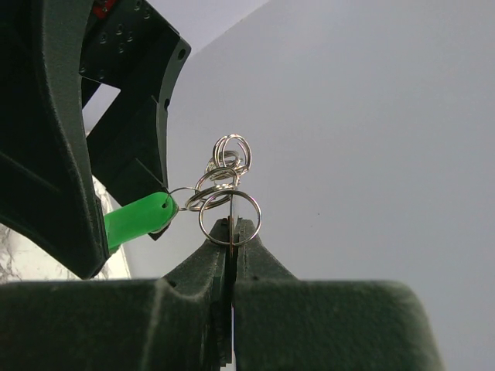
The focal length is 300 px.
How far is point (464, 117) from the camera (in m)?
0.59
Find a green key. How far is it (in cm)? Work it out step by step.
Position in the image: (151, 212)
Edge pixels: (131, 203), (145, 233)
Size in pixels = √((145 − 131)² + (233 − 203)²) = 33 px
True size ≈ 1.7 cm
Depth = focal length × true size ÷ size in pixels = 300 × 1.7 ÷ 33 = 15.5 cm
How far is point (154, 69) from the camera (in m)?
0.18
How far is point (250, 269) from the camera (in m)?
0.08
